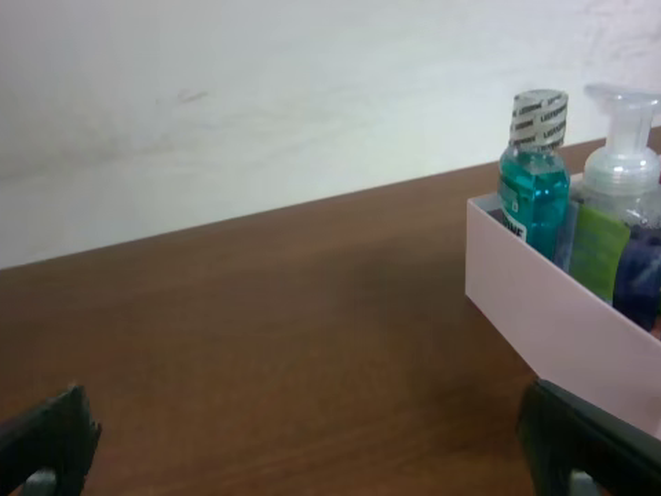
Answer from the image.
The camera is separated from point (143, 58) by 50.7 cm.
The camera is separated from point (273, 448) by 29.0 cm.
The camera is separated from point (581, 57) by 62.6 cm.
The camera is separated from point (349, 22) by 54.1 cm.
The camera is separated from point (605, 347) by 24.0 cm.
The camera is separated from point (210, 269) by 50.7 cm.
